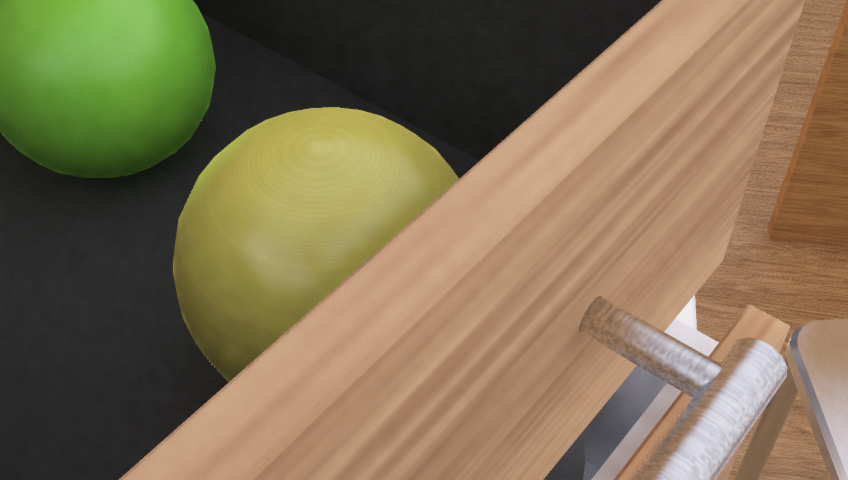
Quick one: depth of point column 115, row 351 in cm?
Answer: 25.5 cm
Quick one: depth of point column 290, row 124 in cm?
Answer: 21.3 cm
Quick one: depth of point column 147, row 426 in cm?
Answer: 24.0 cm
